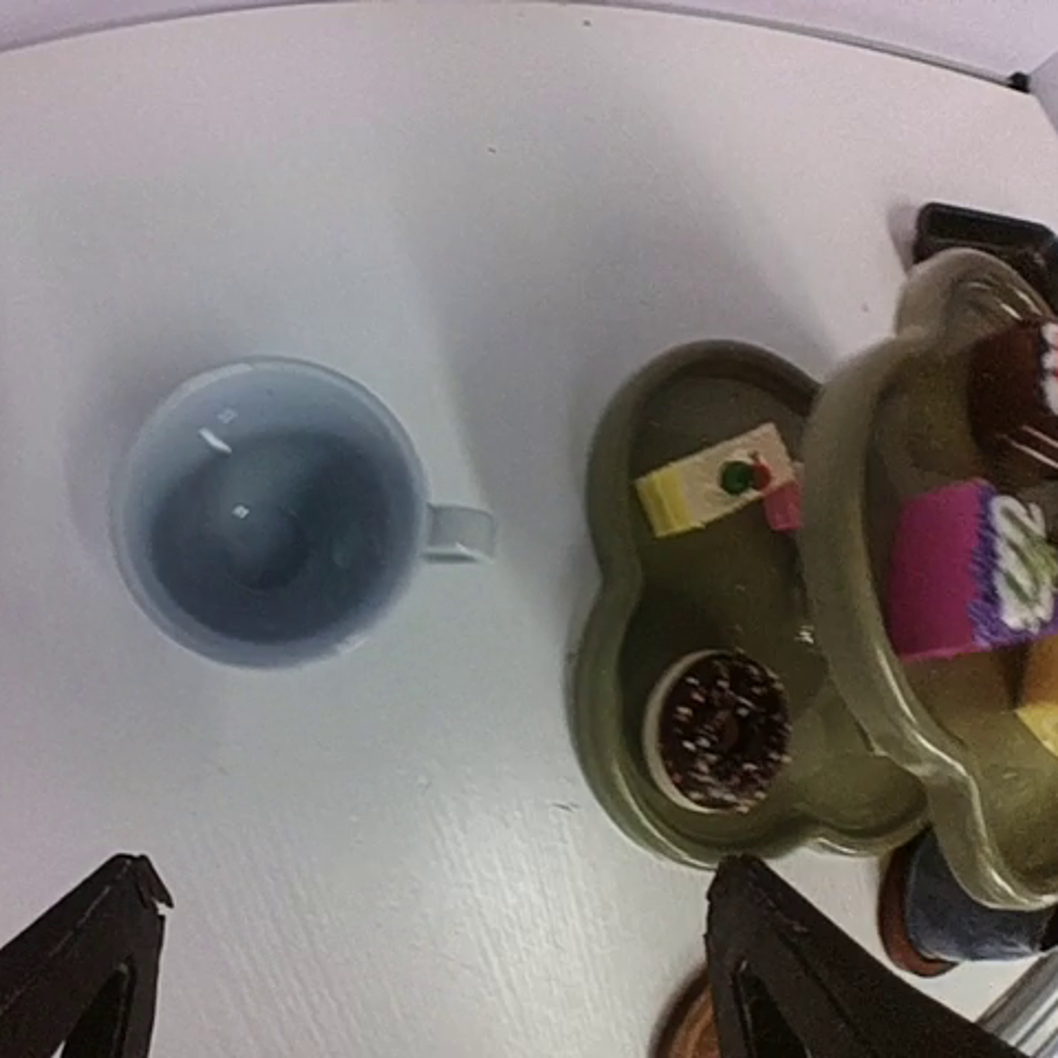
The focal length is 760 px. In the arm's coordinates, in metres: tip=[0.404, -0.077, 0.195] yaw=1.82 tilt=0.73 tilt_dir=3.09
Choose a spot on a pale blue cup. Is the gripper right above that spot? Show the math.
Pale blue cup: pixel (270, 514)
Spot straight below the gripper: (309, 773)
Offset right in the image ≈ -0.019 m
Offset up in the image ≈ 0.094 m
Image right, in the arm's axes = (cos(yaw), sin(yaw)) = (cos(1.82), sin(1.82)) = (-0.247, 0.969)
Image up, in the arm's axes = (-sin(yaw), cos(yaw)) = (-0.969, -0.247)
Move = offset right · image right + offset up · image up = -0.019 · (-0.247, 0.969) + 0.094 · (-0.969, -0.247) = (-0.086, -0.042) m
Target = tip + move = (0.404, -0.077) + (-0.086, -0.042) = (0.318, -0.119) m
Length of the move = √((-0.086)² + (-0.042)²) = 0.096 m
Lined up (within 0.02 m)? 0.096 ≥ 0.02, so no
